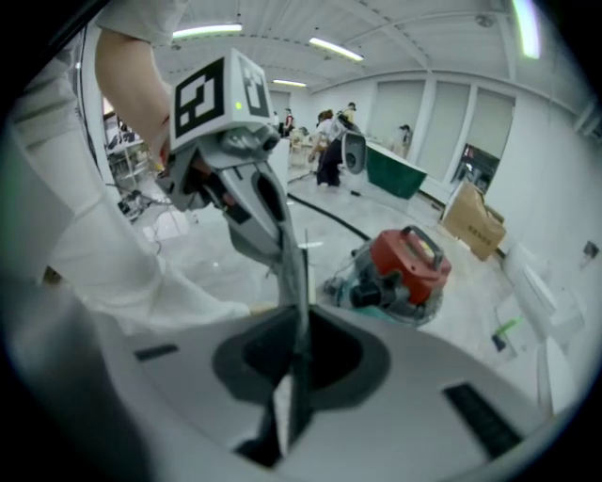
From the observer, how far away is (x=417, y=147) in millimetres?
2329

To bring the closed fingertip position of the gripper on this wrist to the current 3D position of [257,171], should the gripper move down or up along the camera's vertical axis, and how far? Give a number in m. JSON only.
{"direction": "up", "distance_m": 0.122}

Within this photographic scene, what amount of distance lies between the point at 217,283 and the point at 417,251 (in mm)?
825

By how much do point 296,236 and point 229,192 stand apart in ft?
2.865

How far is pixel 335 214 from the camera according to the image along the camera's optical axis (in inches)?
50.92

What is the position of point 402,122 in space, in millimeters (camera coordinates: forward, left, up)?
(2459, -2367, 2782)

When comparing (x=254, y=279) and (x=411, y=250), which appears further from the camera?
(x=254, y=279)

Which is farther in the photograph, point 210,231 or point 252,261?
point 210,231

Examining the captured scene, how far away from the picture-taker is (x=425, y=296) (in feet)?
0.847

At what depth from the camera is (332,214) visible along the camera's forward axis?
1.287m

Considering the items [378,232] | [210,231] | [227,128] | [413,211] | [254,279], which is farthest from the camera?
[413,211]

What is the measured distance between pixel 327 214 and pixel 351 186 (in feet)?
3.329

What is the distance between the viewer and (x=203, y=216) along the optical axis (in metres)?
0.955

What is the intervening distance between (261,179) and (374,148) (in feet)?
8.998

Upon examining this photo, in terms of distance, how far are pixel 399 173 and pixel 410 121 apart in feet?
6.753

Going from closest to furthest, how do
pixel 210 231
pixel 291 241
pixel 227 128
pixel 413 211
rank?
1. pixel 227 128
2. pixel 291 241
3. pixel 210 231
4. pixel 413 211

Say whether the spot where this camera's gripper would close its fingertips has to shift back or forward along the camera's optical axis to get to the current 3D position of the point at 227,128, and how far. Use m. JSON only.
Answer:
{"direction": "back", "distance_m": 0.021}

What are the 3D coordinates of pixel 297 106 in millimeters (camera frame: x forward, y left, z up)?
(4740, 296, 5536)

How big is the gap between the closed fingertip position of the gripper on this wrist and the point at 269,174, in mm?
143

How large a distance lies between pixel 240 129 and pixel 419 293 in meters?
0.421

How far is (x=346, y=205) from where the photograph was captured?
1.464 m

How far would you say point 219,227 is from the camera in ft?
3.181

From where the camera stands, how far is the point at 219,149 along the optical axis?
9.3 centimetres

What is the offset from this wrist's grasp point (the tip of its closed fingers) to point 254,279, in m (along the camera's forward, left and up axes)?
(0.581, 0.251, -0.162)

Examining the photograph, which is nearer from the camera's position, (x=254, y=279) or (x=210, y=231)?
(x=254, y=279)

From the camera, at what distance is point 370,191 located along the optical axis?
1961 mm

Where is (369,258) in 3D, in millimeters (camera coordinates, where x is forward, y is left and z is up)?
(367, -178, -58)
